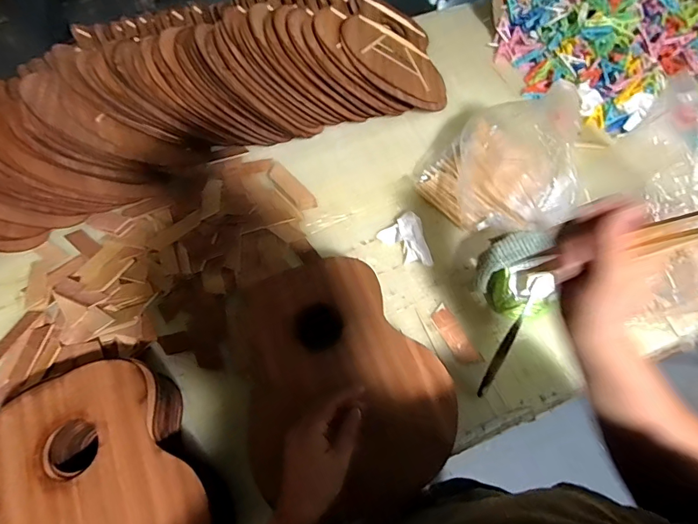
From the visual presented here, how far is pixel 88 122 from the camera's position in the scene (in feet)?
2.189

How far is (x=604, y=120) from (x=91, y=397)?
0.982 metres

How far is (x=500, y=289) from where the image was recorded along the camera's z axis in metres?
0.629

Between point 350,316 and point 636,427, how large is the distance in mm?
319

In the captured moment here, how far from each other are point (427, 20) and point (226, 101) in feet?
1.939

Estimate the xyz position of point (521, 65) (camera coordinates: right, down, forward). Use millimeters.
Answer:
(372, -423, 927)

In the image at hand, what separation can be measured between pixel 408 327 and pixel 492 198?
270 mm

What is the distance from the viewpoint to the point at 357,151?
83.4 cm

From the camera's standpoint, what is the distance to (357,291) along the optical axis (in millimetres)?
579

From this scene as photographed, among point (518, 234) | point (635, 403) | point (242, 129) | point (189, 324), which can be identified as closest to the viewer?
point (635, 403)

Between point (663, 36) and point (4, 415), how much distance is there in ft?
4.173

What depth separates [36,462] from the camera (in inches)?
19.56

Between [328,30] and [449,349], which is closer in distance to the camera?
[449,349]

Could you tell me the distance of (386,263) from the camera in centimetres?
71.3

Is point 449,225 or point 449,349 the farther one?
point 449,225

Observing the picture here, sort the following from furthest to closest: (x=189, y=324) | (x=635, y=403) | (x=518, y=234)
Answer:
(x=189, y=324) → (x=518, y=234) → (x=635, y=403)

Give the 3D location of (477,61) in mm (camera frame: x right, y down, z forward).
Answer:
(285, -446, 956)

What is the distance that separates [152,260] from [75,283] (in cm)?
12.8

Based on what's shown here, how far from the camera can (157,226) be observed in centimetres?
73.2

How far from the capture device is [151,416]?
1.705 ft

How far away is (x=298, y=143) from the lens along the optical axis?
2.707 feet

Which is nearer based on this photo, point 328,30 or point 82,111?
point 82,111

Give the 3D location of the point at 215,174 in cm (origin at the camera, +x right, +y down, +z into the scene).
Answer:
(-24.6, -16.2, 79.3)
